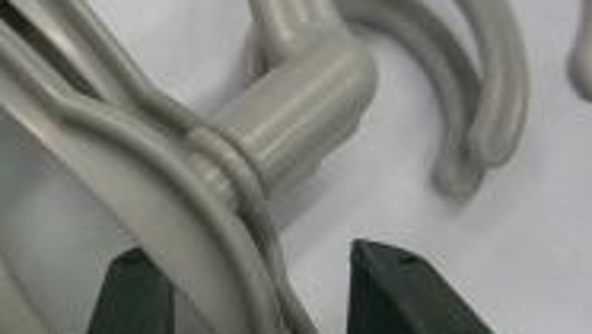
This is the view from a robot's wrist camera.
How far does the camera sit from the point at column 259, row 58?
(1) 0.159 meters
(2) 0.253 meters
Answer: (1) 0.159 meters
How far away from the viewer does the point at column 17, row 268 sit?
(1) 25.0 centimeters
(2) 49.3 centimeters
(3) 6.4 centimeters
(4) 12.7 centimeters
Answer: (4) 12.7 centimeters
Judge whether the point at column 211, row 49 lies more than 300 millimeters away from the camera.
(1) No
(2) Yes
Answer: (1) No
